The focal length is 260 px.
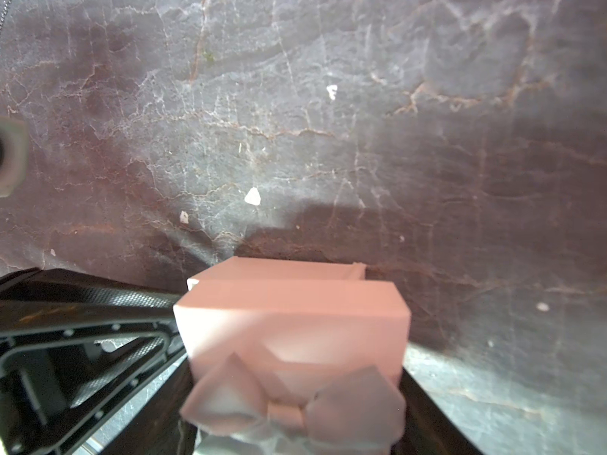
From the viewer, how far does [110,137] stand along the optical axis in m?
0.155

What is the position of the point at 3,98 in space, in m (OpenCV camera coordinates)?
(-0.237, -0.095, 0.183)

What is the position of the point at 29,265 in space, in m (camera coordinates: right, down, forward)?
(-0.242, 0.032, 0.209)

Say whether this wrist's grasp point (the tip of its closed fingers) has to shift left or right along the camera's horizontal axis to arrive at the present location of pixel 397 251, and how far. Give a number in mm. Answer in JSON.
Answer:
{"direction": "right", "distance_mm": 47}

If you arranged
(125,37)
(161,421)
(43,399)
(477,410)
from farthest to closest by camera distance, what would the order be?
1. (125,37)
2. (477,410)
3. (43,399)
4. (161,421)

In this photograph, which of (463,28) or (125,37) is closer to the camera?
(463,28)

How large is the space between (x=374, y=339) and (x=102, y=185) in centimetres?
18.9

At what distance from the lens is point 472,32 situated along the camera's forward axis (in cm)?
9.5

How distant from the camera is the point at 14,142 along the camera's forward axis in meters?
0.098

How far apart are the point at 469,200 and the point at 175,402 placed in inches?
4.70

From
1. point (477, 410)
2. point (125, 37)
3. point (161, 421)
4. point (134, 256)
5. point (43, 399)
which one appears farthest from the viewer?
point (134, 256)

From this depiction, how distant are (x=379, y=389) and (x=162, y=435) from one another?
58mm

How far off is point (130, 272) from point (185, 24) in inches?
5.79

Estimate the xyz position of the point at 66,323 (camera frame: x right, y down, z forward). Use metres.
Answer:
(-0.090, 0.034, 0.090)

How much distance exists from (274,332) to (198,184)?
0.096 m

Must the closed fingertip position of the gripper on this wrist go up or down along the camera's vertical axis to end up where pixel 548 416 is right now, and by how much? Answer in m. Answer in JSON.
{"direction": "down", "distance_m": 0.020}

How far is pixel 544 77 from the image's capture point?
91mm

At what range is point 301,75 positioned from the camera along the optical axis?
11.4 cm

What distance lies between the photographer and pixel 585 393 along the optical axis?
0.341ft

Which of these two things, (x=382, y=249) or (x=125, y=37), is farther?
(x=125, y=37)

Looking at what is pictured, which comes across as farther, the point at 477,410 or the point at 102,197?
the point at 102,197

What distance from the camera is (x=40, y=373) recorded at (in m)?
0.094

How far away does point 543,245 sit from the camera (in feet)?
0.326

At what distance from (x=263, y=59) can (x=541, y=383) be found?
17.2cm

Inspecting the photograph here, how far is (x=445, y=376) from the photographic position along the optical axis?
118 millimetres

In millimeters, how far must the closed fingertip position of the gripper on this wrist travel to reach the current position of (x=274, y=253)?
53

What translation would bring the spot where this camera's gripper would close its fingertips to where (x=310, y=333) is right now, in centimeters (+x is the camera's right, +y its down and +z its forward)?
(0.8, -1.9, -1.8)
